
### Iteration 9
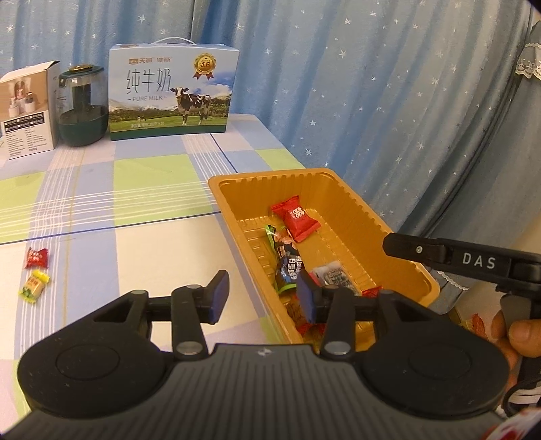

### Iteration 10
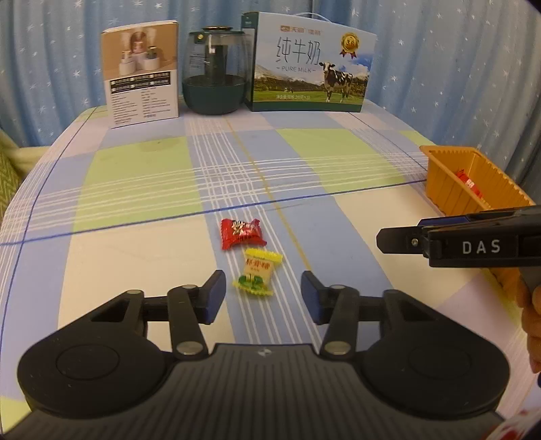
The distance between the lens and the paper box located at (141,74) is 0.346 m.
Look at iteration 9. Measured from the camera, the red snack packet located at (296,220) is 0.361 m away.
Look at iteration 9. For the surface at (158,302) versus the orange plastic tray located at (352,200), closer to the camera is the surface at (158,302).

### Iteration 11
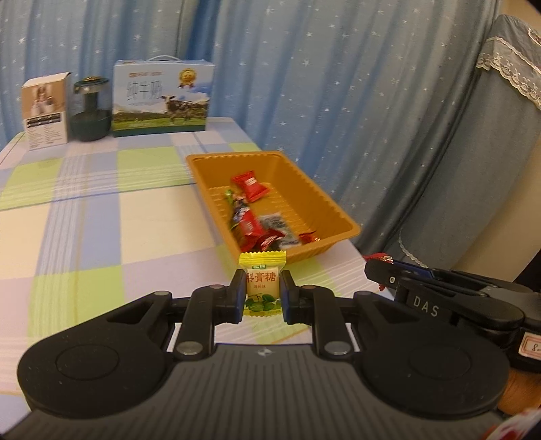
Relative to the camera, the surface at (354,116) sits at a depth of 1.013 m.
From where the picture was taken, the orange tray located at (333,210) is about 0.423 m away.
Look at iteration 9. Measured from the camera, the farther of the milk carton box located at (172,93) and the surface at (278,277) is the milk carton box located at (172,93).
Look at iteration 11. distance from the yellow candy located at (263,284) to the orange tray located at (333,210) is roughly 0.304 m
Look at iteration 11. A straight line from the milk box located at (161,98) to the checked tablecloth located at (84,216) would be 0.390 m long.
